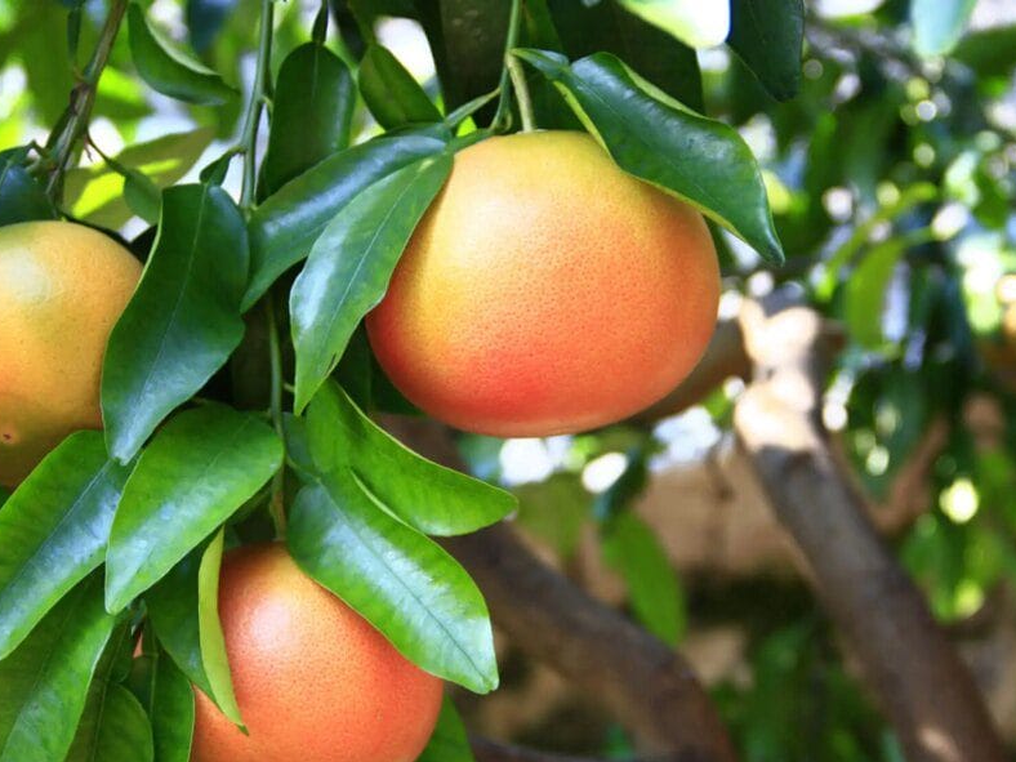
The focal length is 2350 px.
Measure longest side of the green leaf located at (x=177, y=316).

93 millimetres

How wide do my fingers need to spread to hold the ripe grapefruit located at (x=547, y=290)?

112 millimetres

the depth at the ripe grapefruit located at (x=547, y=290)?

734 millimetres

